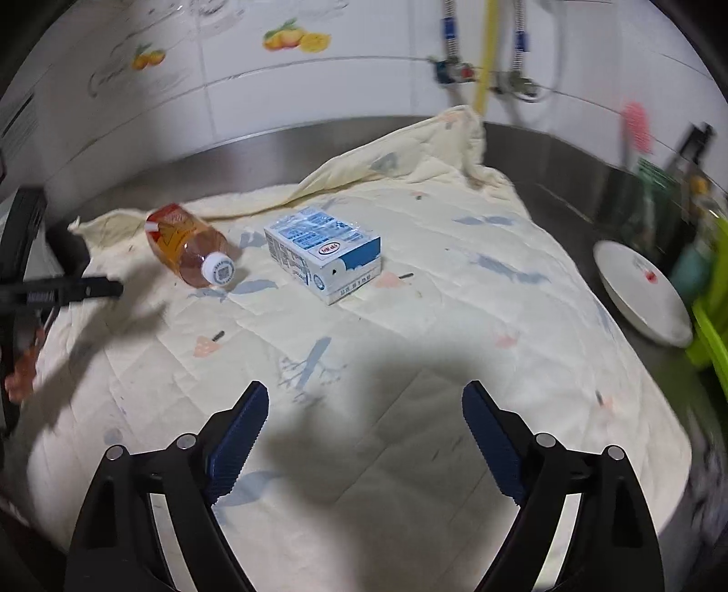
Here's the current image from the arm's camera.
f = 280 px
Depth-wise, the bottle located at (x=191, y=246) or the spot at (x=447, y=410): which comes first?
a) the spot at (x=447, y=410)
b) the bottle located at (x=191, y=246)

a

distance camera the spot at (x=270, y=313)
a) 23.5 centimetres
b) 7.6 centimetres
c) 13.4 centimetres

a

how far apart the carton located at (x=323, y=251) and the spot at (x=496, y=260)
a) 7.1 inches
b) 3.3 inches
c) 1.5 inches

a

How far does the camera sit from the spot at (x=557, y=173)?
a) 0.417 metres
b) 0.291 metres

a

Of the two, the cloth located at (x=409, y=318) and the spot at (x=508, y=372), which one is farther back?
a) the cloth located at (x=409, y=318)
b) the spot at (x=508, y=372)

a

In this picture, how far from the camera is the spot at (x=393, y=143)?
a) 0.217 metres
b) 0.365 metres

b

